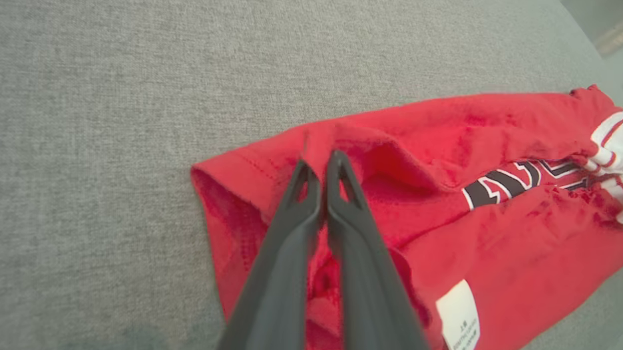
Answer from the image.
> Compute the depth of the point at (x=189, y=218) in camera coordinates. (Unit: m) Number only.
0.127
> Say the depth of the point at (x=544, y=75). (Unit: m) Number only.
0.317
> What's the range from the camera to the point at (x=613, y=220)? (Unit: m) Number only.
0.255
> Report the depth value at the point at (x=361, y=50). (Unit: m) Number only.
0.198
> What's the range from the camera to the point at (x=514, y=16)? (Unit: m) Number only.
0.348
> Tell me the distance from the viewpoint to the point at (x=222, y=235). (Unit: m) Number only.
0.130
